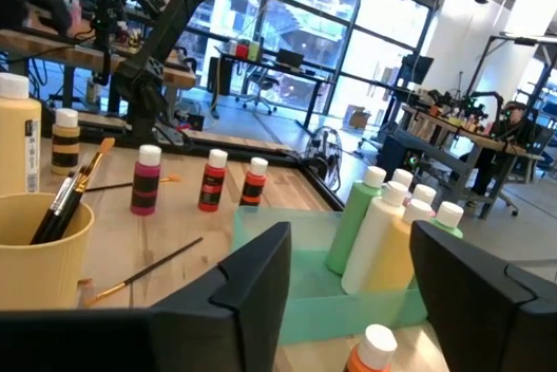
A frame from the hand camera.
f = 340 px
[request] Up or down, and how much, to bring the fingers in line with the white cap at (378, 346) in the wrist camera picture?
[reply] 0.154 metres down in the tool frame.
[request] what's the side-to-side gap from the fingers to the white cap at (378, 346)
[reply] From here, 0.029 metres right.
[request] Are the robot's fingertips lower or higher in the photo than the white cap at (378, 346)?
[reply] In the photo, the robot's fingertips appear higher than the white cap at (378, 346).
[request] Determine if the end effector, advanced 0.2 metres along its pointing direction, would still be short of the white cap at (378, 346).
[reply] No
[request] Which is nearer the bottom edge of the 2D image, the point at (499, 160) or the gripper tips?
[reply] The gripper tips are nearer the bottom of the 2D image than the point at (499, 160).
